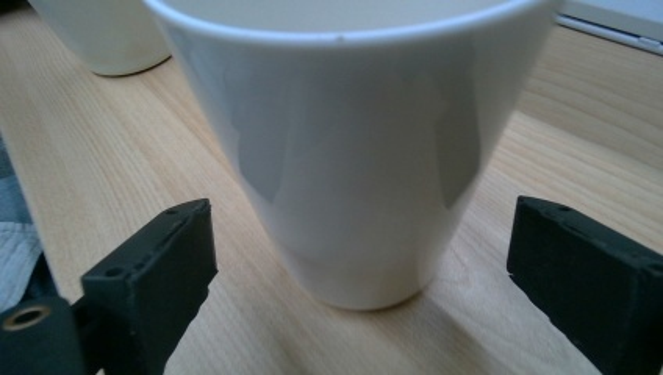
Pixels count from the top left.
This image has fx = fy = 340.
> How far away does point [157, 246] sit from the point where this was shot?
66 millimeters
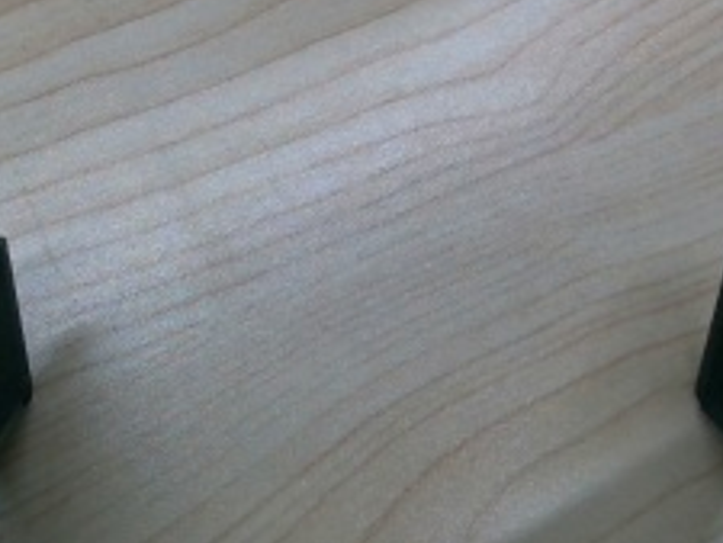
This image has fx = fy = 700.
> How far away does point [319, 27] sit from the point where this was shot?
120 millimeters
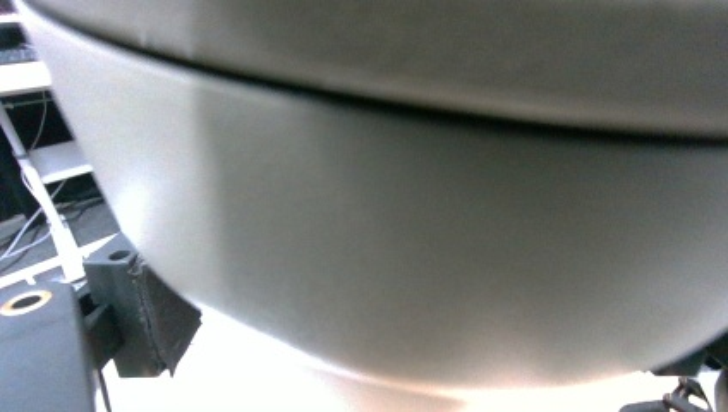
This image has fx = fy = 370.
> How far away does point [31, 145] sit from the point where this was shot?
1563 millimeters
